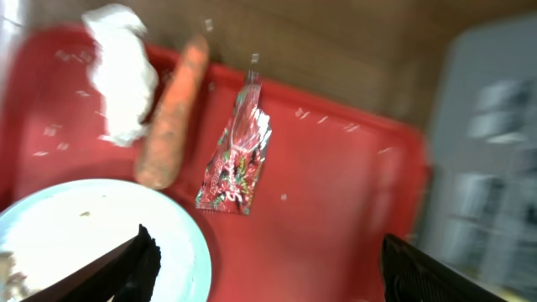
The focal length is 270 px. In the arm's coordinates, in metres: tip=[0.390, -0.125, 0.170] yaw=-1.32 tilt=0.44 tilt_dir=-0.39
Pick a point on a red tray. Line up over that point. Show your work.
Red tray: at (295, 252)
Where the gripper would land: (218, 168)
Gap right in the picture ~ 0.083 m
Gap up in the picture ~ -0.099 m
Picture right, in the arm's axes = (cos(yaw), sin(yaw)) = (cos(-1.32), sin(-1.32)) = (0.248, -0.969)
Picture up, in the arm's axes = (-sin(yaw), cos(yaw)) = (0.969, 0.248)
Move = gap right * picture right + gap up * picture up = 0.083 * (0.248, -0.969) + (-0.099) * (0.969, 0.248) = (-0.075, -0.105) m
Target = tip + move = (0.390, -0.125) + (-0.075, -0.105) = (0.315, -0.230) m
Length of the move = sqrt((-0.075)**2 + (-0.105)**2) = 0.129 m
Lined up to begin with (within 0.02 m)? 0.129 >= 0.02, so no
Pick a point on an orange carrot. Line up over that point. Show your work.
Orange carrot: at (161, 156)
Where the gripper would land: (218, 168)
Gap right in the picture ~ -0.049 m
Gap up in the picture ~ 0.016 m
Picture right, in the arm's axes = (cos(yaw), sin(yaw)) = (cos(-1.32), sin(-1.32)) = (0.248, -0.969)
Picture up, in the arm's axes = (-sin(yaw), cos(yaw)) = (0.969, 0.248)
Move = gap right * picture right + gap up * picture up = -0.049 * (0.248, -0.969) + 0.016 * (0.969, 0.248) = (0.003, 0.051) m
Target = tip + move = (0.390, -0.125) + (0.003, 0.051) = (0.393, -0.074) m
Length of the move = sqrt(0.003**2 + 0.051**2) = 0.051 m
Lined up to begin with (within 0.02 m)? 0.051 >= 0.02, so no
